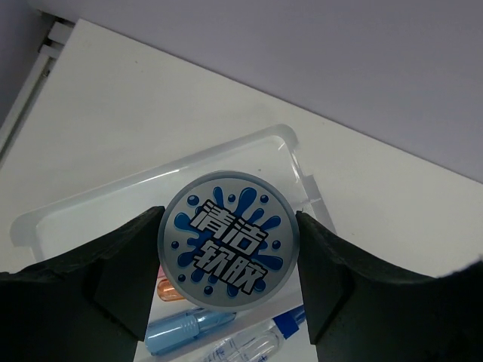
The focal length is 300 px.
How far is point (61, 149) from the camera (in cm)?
28.9
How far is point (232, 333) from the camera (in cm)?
27.2
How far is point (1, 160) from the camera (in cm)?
29.4
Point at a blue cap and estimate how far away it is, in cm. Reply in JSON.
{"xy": [289, 320], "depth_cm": 26.5}
